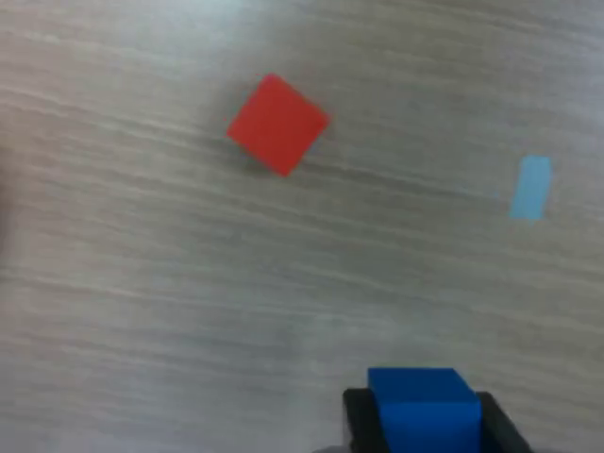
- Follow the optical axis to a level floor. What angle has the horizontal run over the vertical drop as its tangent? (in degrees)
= 14
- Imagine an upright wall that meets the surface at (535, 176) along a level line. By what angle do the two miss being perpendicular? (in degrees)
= 0
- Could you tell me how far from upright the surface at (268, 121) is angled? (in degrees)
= 89
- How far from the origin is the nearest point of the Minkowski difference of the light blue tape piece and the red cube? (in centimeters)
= 7.5
